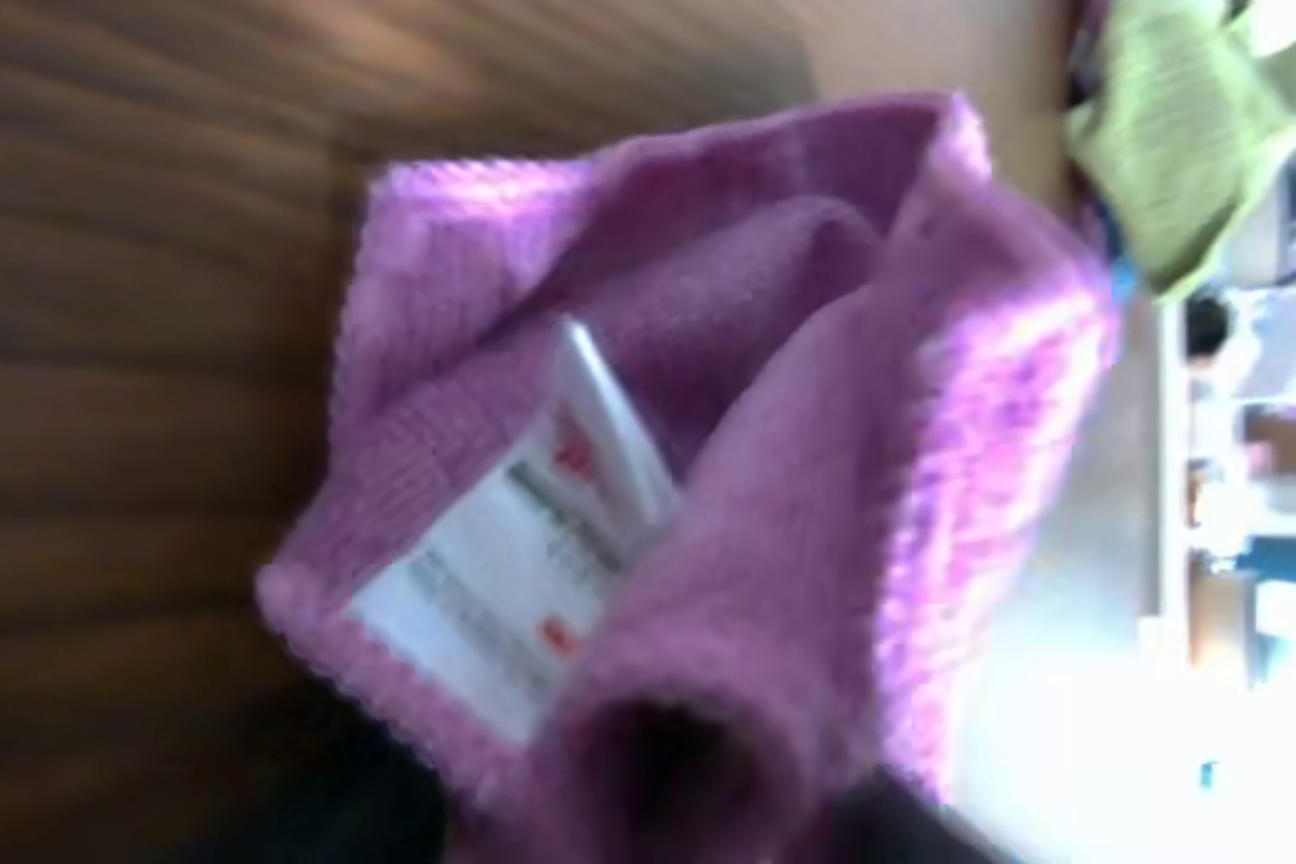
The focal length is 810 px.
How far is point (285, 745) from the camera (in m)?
0.085
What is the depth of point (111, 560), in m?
0.071
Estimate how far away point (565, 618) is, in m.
0.076
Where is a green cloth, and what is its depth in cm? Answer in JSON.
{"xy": [1187, 128], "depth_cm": 41.7}
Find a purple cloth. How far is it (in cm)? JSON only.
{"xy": [845, 310], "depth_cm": 9.0}
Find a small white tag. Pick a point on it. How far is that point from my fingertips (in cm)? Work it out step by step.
Where the fingertips would meet: pixel (590, 702), depth ≈ 9.5 cm
Small white tag: pixel (483, 603), depth ≈ 7.6 cm
Ahead = object depth - fingertip depth = 7.6 - 9.5 = -1.9 cm
Right of the fingertips ≈ -1.0 cm
Down from the fingertips ≈ -1.6 cm
Distance = √(ahead² + right² + down²) = √((-1.9)² + (-1.0)² + (-1.6)²) = 2.7 cm
